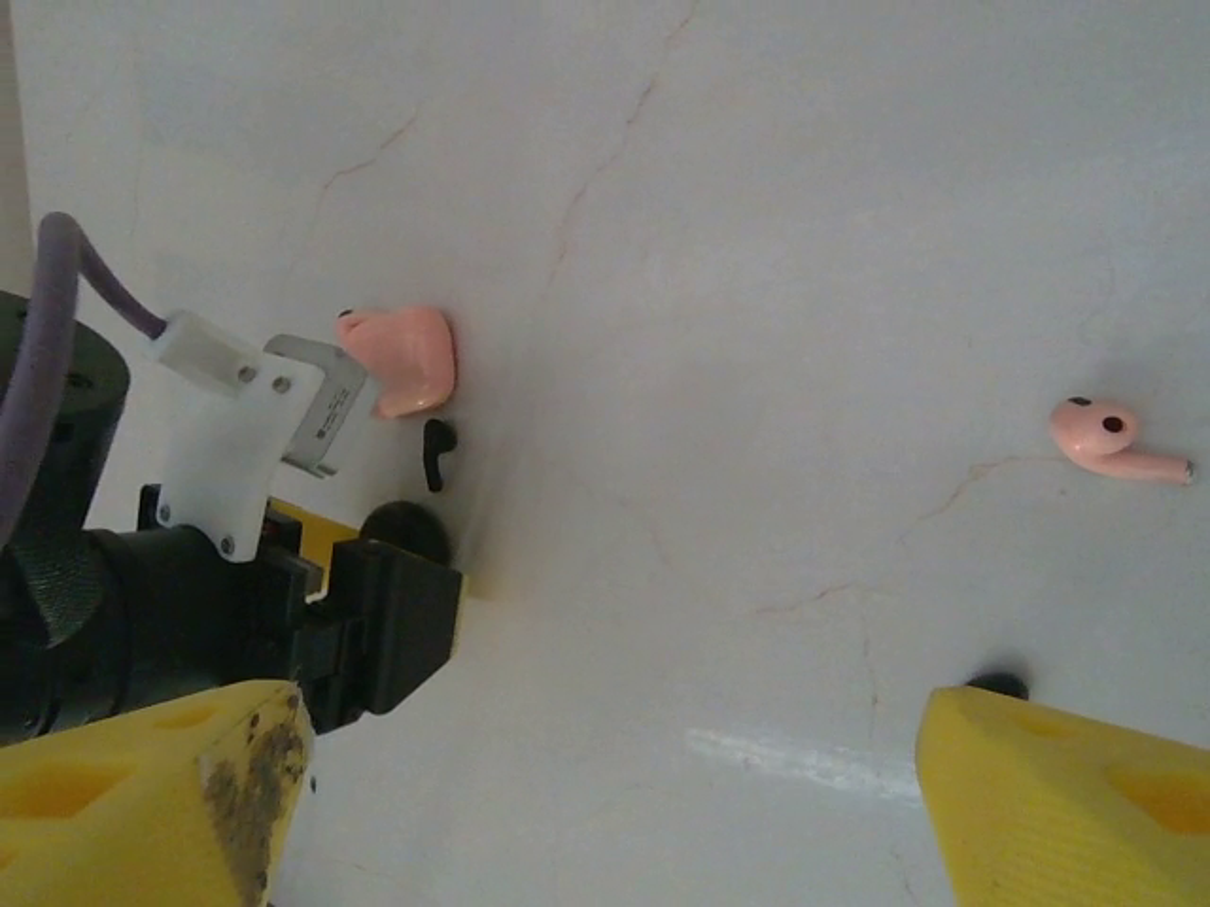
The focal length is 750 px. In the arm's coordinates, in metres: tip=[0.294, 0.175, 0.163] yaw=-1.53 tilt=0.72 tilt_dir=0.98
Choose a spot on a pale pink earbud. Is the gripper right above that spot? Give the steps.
Pale pink earbud: at (1116, 435)
Going straight down, the gripper lands at: (910, 542)
Offset right in the picture ≈ 0.049 m
Offset up in the picture ≈ 0.033 m
Picture right, in the arm's axes = (cos(yaw), sin(yaw)) = (cos(-1.53), sin(-1.53)) = (0.041, -0.999)
Picture up, in the arm's axes = (-sin(yaw), cos(yaw)) = (0.999, 0.041)
Move = offset right × picture right + offset up × picture up = 0.049 × (0.041, -0.999) + 0.033 × (0.999, 0.041) = (0.035, -0.048) m
Target = tip + move = (0.294, 0.175) + (0.035, -0.048) = (0.329, 0.127) m
Distance to move = √(0.035² + (-0.048)²) = 0.059 m
Lined up (within 0.02 m)? 0.059 ≥ 0.02, so no
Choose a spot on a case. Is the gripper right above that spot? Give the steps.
Case: at (401, 356)
Going straight down, the gripper lands at: (910, 542)
Offset right in the picture ≈ -0.199 m
Offset up in the picture ≈ 0.060 m
Picture right, in the arm's axes = (cos(yaw), sin(yaw)) = (cos(-1.53), sin(-1.53)) = (0.041, -0.999)
Picture up, in the arm's axes = (-sin(yaw), cos(yaw)) = (0.999, 0.041)
Move = offset right × picture right + offset up × picture up = -0.199 × (0.041, -0.999) + 0.060 × (0.999, 0.041) = (0.052, 0.201) m
Target = tip + move = (0.294, 0.175) + (0.052, 0.201) = (0.346, 0.376) m
Distance to move = √(0.052² + 0.201²) = 0.208 m
Lined up (within 0.02 m)? 0.208 ≥ 0.02, so no
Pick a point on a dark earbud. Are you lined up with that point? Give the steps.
Dark earbud: at (435, 439)
Going straight down, the gripper lands at: (910, 542)
Offset right in the picture ≈ -0.190 m
Offset up in the picture ≈ 0.025 m
Picture right, in the arm's axes = (cos(yaw), sin(yaw)) = (cos(-1.53), sin(-1.53)) = (0.041, -0.999)
Picture up, in the arm's axes = (-sin(yaw), cos(yaw)) = (0.999, 0.041)
Move = offset right × picture right + offset up × picture up = -0.190 × (0.041, -0.999) + 0.025 × (0.999, 0.041) = (0.017, 0.191) m
Target = tip + move = (0.294, 0.175) + (0.017, 0.191) = (0.311, 0.366) m
Distance to move = √(0.017² + 0.191²) = 0.192 m
Lined up (within 0.02 m)? 0.192 ≥ 0.02, so no
